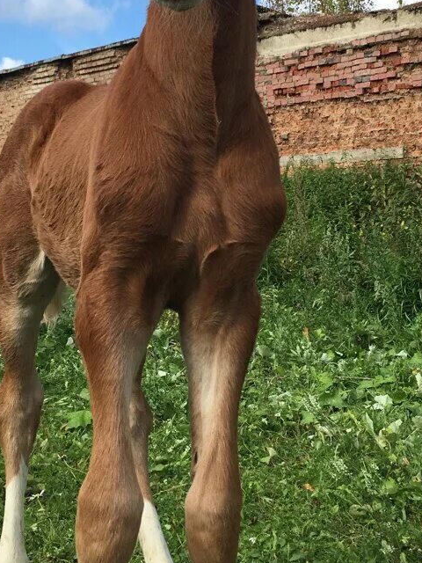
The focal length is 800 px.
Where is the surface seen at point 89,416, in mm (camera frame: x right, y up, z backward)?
(-823, -905, -5492)

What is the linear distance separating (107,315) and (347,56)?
33.0ft

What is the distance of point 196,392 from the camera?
2.50 meters

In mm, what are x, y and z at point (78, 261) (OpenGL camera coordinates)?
(-504, 77, -3054)

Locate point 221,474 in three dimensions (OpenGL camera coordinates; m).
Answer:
(0.03, -0.55, -2.36)

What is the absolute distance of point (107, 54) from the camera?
15.9 metres

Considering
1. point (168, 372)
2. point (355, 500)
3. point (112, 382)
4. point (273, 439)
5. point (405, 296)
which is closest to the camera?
point (112, 382)

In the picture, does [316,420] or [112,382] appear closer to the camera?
[112,382]

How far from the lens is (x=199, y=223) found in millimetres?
2312

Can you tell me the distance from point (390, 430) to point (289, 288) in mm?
3899

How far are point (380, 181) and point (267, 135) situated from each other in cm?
840

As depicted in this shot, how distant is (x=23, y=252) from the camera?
12.1 ft

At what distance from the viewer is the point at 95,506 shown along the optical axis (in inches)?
88.7

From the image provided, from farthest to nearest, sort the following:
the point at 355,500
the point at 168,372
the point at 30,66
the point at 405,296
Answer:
the point at 30,66, the point at 405,296, the point at 168,372, the point at 355,500

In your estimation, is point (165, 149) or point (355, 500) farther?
point (355, 500)

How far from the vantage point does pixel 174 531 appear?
4.04 meters

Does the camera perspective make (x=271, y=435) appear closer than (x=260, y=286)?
Yes

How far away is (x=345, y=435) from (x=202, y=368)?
9.18 ft

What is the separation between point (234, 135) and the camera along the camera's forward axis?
2.38 meters

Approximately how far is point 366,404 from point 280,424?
714mm

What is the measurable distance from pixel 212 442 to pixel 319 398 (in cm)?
353

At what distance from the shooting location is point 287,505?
433 cm

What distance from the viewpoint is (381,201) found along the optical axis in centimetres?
1047
